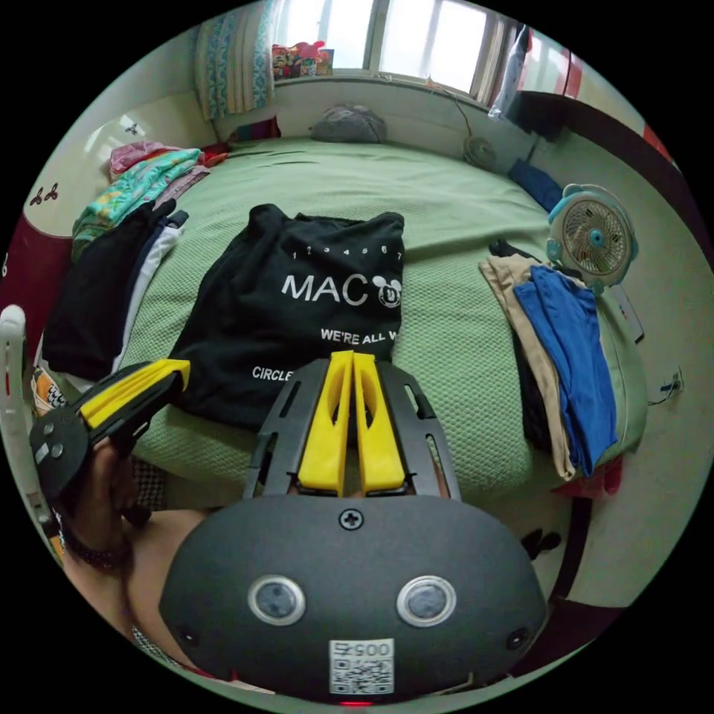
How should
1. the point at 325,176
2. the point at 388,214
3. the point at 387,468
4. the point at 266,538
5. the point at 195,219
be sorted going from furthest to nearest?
the point at 325,176 > the point at 195,219 > the point at 388,214 > the point at 387,468 > the point at 266,538

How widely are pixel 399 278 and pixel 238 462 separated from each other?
30.2cm

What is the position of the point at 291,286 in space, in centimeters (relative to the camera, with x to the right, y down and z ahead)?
(-8.5, -9.7, 24.7)

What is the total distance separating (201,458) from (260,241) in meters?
0.299

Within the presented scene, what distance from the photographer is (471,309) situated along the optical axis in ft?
0.901

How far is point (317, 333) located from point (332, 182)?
1.578 ft

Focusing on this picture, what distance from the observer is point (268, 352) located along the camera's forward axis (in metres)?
0.216

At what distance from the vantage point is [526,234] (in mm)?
383

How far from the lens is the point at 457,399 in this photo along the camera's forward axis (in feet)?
0.727

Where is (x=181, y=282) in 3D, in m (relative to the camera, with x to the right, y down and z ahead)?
(-0.300, -0.135, 0.261)

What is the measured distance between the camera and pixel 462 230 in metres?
0.359

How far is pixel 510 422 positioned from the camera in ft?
0.695

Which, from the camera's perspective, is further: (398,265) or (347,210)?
(347,210)

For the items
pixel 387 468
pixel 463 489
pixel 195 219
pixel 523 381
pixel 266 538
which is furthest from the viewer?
pixel 195 219

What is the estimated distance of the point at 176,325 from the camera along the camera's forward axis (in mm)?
239

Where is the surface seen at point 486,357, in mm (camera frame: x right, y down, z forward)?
(171, -7, 246)

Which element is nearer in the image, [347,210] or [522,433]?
[522,433]

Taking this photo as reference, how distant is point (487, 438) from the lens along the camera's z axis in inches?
8.14

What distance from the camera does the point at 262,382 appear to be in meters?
0.209

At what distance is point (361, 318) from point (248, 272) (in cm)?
16.4

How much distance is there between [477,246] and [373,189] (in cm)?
29.5

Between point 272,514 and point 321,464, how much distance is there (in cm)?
2.4
